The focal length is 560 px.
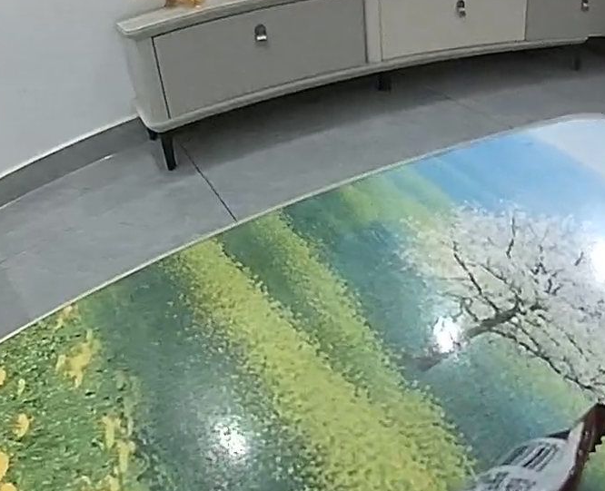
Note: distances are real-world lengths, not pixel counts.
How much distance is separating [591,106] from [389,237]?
5.555 ft

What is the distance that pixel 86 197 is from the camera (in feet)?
4.904

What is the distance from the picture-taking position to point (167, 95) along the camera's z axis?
1.416m

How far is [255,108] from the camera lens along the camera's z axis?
180.9 cm

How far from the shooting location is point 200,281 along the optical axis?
0.252m

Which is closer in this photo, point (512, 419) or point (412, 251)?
point (512, 419)

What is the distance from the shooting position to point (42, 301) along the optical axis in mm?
1123

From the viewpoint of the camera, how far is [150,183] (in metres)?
1.477

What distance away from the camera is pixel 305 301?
0.228m

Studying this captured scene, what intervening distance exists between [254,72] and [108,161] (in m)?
0.542

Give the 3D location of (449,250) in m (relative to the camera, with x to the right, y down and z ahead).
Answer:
(0.064, 0.002, 0.242)

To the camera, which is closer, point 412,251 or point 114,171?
point 412,251

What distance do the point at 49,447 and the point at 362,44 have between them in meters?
1.562

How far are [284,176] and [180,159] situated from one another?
1.227ft

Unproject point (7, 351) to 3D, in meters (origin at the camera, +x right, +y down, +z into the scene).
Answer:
(-0.143, 0.041, 0.239)

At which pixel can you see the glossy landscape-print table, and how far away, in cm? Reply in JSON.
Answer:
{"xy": [322, 280], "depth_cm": 23.7}

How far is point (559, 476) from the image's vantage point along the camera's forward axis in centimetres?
11.4

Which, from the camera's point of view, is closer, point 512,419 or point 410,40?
point 512,419
